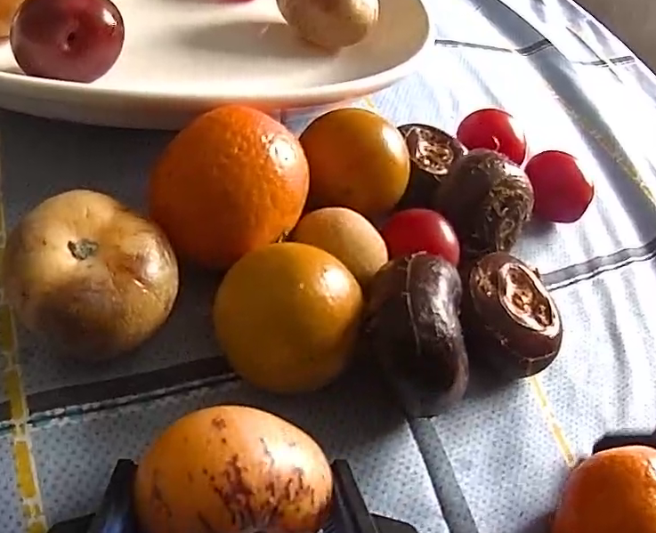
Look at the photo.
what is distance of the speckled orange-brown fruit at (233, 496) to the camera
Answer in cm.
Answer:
9.0 cm.
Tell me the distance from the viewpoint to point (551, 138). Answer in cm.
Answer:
28.5 cm.
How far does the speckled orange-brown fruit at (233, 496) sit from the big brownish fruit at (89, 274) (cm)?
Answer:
6.0 cm.
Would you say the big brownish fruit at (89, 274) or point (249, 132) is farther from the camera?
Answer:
Point (249, 132).
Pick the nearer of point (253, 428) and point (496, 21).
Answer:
Point (253, 428).
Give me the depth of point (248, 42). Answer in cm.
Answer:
22.9 cm.
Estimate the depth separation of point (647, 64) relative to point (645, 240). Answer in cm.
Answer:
102.6 cm.
